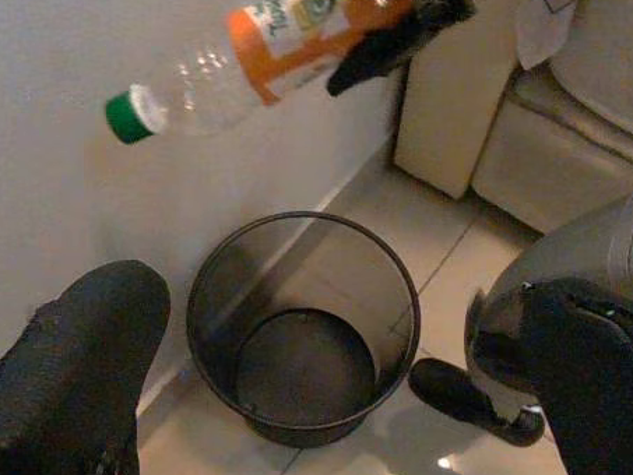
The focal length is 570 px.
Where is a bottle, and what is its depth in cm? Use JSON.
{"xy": [282, 41], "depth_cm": 29.6}
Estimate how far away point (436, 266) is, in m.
0.859
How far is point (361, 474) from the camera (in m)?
0.756
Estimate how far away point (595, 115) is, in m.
0.686
